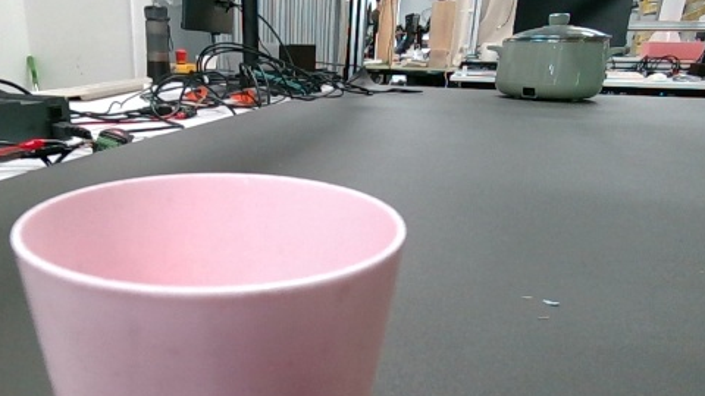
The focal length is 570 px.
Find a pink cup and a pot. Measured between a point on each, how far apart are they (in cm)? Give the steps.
Pink cup: pixel (210, 308), depth ≈ 8.0 cm
Pot: pixel (555, 60), depth ≈ 129.0 cm
Gap across the image ≈ 79.9 cm
Depth gap = 129.0 − 8.0 = 121.0 cm
Straight-line distance = √(gap across the image² + depth gap²) = √(79.9² + 121.0²) = 145.0 cm
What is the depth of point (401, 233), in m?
0.105
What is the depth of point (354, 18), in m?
1.721
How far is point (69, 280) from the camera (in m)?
0.084
